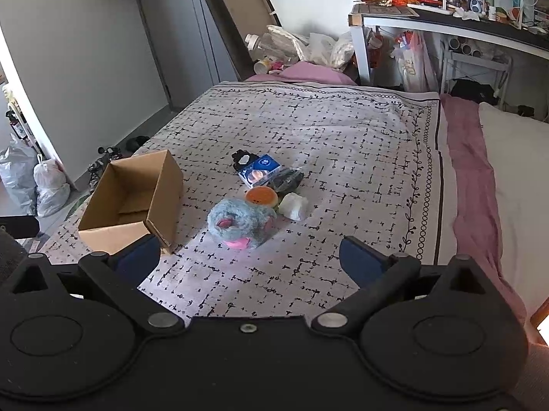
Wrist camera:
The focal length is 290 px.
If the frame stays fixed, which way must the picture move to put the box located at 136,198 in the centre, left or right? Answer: right
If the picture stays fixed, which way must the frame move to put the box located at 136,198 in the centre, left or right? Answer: left
